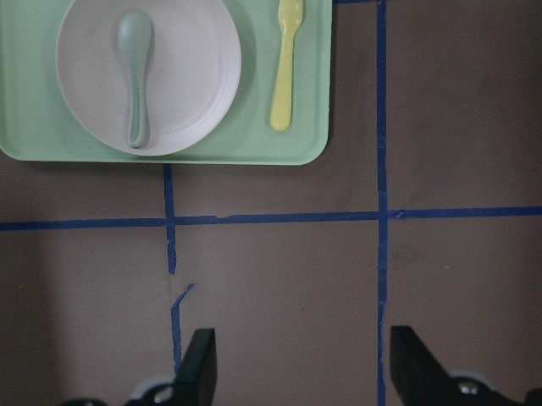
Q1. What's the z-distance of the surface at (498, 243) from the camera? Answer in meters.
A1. 0.446m

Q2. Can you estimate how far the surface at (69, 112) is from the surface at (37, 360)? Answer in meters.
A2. 0.309m

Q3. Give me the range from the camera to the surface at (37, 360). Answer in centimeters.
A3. 48.7cm

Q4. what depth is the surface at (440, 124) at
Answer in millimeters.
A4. 433mm

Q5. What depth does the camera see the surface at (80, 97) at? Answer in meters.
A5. 0.438m

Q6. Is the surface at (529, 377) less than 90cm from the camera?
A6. yes

